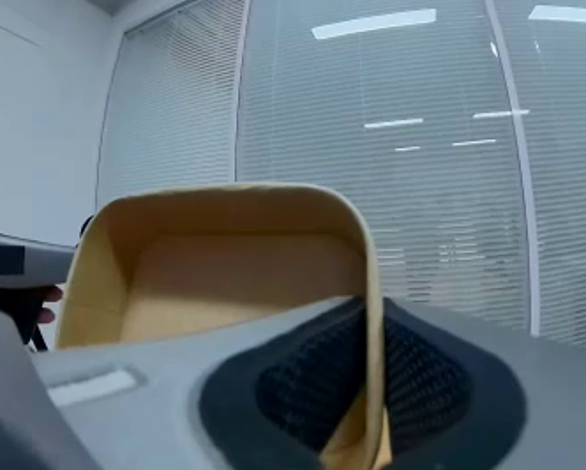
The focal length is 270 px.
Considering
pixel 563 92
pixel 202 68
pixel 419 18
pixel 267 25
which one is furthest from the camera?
pixel 202 68

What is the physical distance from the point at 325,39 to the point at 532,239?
1.12 m

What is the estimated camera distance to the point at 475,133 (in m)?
0.71

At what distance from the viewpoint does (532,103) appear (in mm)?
594

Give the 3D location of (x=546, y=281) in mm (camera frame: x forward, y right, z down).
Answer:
(657, 818, 217)

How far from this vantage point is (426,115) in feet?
2.55

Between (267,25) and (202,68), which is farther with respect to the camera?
(202,68)

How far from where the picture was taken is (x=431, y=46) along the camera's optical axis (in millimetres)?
728

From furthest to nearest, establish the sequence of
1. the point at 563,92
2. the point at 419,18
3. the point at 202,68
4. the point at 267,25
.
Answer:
the point at 202,68 → the point at 267,25 → the point at 419,18 → the point at 563,92

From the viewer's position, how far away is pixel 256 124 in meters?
1.07

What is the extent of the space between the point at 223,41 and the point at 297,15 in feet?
1.35

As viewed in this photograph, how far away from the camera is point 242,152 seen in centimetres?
111.2

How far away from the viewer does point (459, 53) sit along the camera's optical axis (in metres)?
0.69

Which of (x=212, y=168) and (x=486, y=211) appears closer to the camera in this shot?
(x=486, y=211)

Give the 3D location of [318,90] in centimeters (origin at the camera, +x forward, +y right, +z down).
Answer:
(94.4, 7.9, -55.6)

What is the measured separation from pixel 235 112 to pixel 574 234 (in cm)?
142.2

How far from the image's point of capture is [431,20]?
710mm

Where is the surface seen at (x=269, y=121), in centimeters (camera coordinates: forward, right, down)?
(104.8, -11.4, -45.7)

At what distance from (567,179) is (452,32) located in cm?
70.9

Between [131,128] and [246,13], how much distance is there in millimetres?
917

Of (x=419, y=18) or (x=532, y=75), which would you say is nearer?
(x=532, y=75)

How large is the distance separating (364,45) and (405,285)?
93.3 cm

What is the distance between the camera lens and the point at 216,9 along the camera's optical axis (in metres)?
1.16
